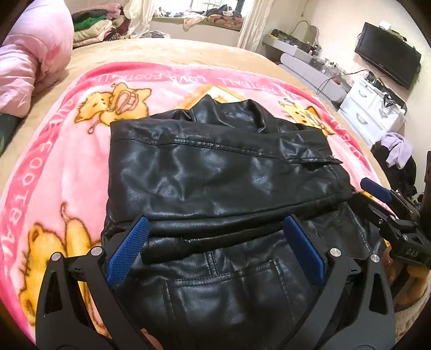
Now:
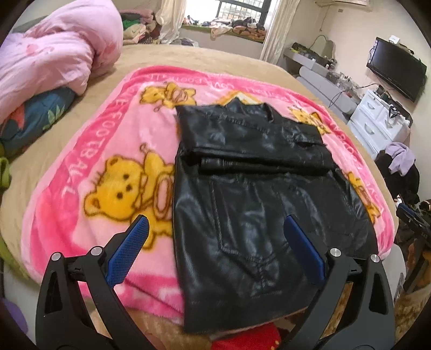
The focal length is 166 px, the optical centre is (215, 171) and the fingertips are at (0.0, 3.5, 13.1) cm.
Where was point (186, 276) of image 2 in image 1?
out of view
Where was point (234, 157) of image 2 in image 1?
[203, 230]
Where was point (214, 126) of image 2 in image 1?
[165, 164]
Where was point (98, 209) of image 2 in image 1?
out of view
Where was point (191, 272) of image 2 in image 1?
out of view
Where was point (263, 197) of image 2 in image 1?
[255, 291]
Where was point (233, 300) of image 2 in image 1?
out of view
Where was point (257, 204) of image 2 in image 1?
[247, 307]
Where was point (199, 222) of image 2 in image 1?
out of view
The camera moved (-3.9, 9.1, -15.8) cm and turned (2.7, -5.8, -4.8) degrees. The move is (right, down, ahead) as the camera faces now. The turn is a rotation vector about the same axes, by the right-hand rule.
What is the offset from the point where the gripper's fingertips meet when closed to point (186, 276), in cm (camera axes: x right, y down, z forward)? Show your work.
Same point in image 1: out of view, so can't triangulate
Estimated depth ≈ 16.3 cm
Right of the camera ≈ -3.4 cm
Down from the camera ≈ 12.3 cm
From the fingertips = (right, down, depth) - fingertips = (-3.4, 12.3, 16.3) - (0.0, 3.5, 13.1) = (-3.4, 8.8, 3.2) cm
Between the fingers? no
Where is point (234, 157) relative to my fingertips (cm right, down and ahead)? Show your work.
Same point in image 1: (203, 230)
Lens distortion: small
Corrected for the turn = (203, 230) rotated by (-2.7, 5.8, 4.8) degrees = (214, 238)
Parallax in y = 238 - 157 = 81 px
Pixels from centre = 238 - 171 = 67 px
Depth = (focal length × move down - pixels from centre × move ahead) / parallax = (166 × 9.1 - 67 × (-15.8)) / 81 = (1510.6 - (-1058.6)) / 81 = 2569.2 / 81 = 31.7 cm
Right of the camera = (x - centre x) × depth / focal length = (234 - 215) × 31.7 / 166 = 3.6 cm
Down from the camera = (y - centre y) × depth / focal length = (157 - 171) × 31.7 / 166 = -2.7 cm
From the fingertips = (right, down, depth) - fingertips = (3.6, -2.7, 31.7) - (0.0, 3.5, 13.1) = (3.6, -6.2, 18.6) cm
Between the fingers? no
